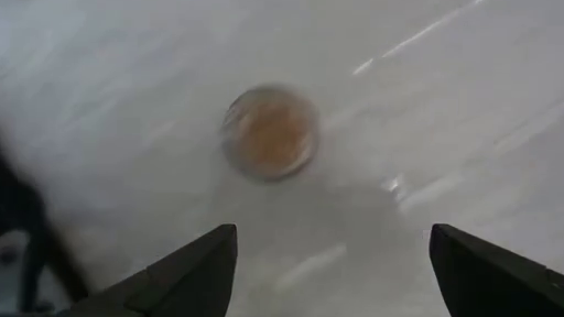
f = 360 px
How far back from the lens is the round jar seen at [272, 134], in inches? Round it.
Around 7 inches.
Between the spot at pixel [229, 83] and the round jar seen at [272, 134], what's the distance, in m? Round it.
Around 0.04 metres.
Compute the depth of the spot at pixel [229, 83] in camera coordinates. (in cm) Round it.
Around 20 centimetres.
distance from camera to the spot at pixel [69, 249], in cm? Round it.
Around 20 centimetres.
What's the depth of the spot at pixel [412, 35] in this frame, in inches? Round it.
Around 8 inches.
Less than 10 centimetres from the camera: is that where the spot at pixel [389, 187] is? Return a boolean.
False
